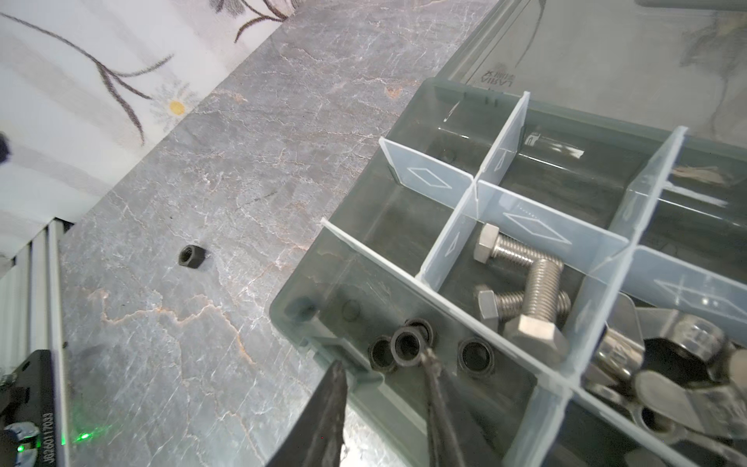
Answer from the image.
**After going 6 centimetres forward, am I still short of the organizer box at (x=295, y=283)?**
Yes

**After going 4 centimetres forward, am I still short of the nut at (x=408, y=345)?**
Yes

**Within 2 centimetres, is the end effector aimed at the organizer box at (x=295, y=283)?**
No

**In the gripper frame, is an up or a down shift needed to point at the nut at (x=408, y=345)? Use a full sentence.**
To aim directly at the nut at (x=408, y=345), the end effector must shift, in its own frame, down.

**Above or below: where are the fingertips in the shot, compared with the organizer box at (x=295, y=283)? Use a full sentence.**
In the shot, the fingertips are below the organizer box at (x=295, y=283).

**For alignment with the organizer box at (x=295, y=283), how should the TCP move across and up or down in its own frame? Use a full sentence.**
The in-plane displacement from the gripper axis to the organizer box at (x=295, y=283) amounts to 5.6 centimetres to the left and 2.3 centimetres down.

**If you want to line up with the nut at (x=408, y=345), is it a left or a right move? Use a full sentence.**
Relative to the gripper, the nut at (x=408, y=345) is on the right.

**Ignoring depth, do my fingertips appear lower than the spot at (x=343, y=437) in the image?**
No.

